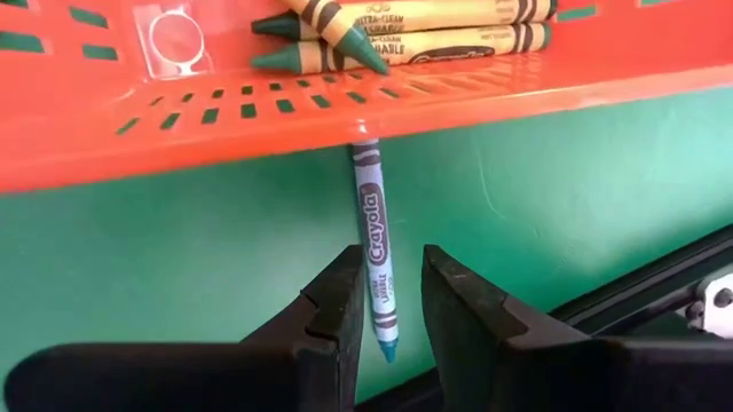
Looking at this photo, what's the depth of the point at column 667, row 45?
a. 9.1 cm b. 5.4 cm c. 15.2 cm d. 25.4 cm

a. 9.1 cm

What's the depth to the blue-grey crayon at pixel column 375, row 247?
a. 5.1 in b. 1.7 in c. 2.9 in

a. 5.1 in

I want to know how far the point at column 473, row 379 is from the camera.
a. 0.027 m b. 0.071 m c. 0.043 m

b. 0.071 m

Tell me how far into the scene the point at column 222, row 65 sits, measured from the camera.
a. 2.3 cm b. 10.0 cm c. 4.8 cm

b. 10.0 cm

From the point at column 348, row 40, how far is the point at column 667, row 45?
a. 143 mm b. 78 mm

b. 78 mm

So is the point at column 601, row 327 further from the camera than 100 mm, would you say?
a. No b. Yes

b. Yes

